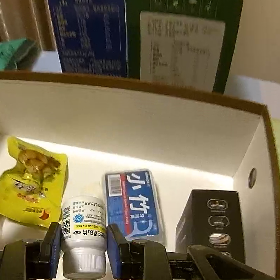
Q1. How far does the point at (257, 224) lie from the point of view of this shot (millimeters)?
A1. Approximately 204 mm.

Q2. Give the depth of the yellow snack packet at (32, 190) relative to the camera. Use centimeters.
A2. Approximately 27.6 cm.

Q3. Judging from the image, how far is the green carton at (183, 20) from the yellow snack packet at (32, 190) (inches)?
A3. Approximately 9.9 in.

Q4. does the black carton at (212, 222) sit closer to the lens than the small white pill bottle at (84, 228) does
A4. No.

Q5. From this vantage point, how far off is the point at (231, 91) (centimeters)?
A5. Approximately 45.5 cm.

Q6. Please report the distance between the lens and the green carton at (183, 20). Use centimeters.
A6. Approximately 26.6 cm.

